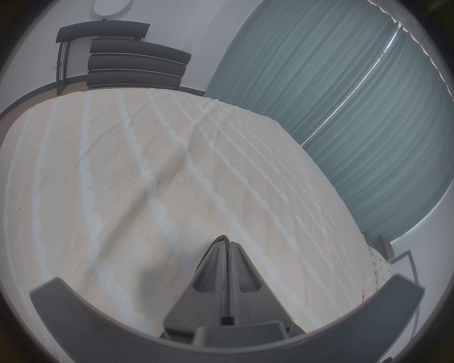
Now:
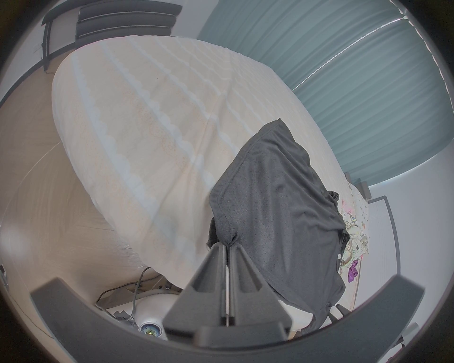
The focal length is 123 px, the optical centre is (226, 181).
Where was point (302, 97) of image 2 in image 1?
[313, 151]
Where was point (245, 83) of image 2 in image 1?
[212, 164]
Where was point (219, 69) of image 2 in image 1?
[155, 145]
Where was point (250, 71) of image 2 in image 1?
[241, 130]
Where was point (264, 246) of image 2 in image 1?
out of view
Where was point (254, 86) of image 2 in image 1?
[235, 166]
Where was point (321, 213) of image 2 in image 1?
out of view
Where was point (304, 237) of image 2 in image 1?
out of view
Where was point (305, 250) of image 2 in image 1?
out of view
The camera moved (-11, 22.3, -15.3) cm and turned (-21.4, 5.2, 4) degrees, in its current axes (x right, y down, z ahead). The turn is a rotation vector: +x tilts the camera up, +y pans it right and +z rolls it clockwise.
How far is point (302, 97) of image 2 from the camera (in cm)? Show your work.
Same point in image 1: (313, 151)
Lens distortion: too large to triangulate
Estimated depth ≈ 113.5 cm
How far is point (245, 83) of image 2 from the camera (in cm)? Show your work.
Same point in image 1: (212, 164)
Lens distortion: too large to triangulate
Estimated depth ≈ 33.6 cm
